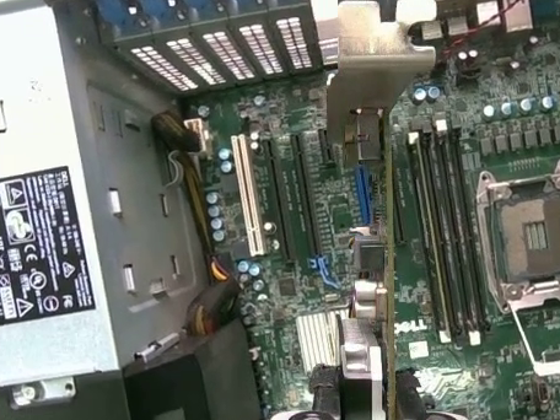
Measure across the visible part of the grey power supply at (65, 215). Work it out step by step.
Actual size ≈ 16.5 cm
Edge pixels: (23, 10), (98, 370)
Size in pixels = √((98 − 23)² + (370 − 10)²) = 368 px
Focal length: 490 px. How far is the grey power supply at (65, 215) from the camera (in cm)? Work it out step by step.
Distance = focal length × actual size ÷ size in pixels = 490 × 16.5 ÷ 368 = 22.0 cm
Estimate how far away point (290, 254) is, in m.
0.358
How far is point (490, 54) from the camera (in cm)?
34.8
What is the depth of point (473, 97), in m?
0.351
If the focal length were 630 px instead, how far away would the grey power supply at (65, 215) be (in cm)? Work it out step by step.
Distance = focal length × actual size ÷ size in pixels = 630 × 16.5 ÷ 368 = 28.2 cm
